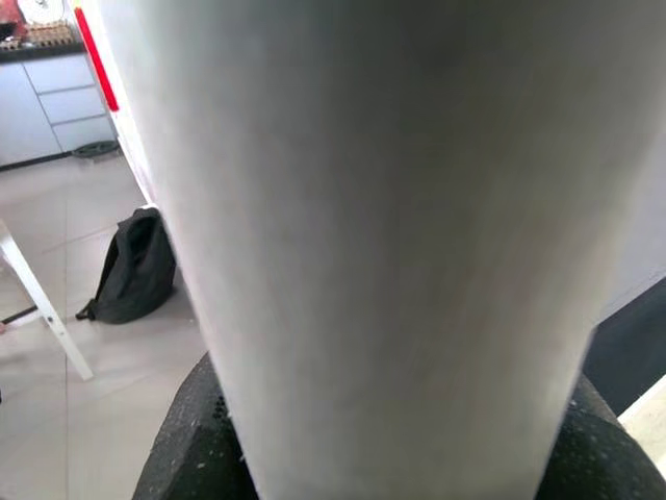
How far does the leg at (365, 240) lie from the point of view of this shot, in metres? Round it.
0.05

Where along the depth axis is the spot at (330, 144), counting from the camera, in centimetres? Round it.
4

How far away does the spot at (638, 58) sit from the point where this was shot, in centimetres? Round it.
4

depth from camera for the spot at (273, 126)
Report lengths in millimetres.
45

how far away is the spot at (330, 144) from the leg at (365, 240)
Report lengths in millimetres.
11

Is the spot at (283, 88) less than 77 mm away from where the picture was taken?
Yes.

